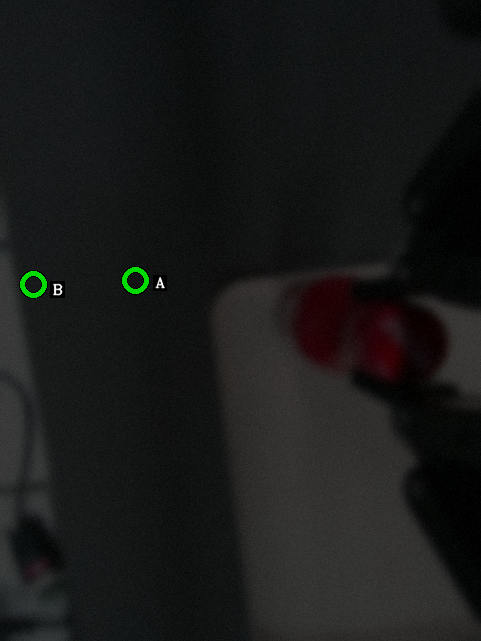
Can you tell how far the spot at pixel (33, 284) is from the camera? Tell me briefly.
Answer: About 35.0 cm from the camera.
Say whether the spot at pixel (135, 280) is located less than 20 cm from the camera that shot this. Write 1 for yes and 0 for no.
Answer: 0
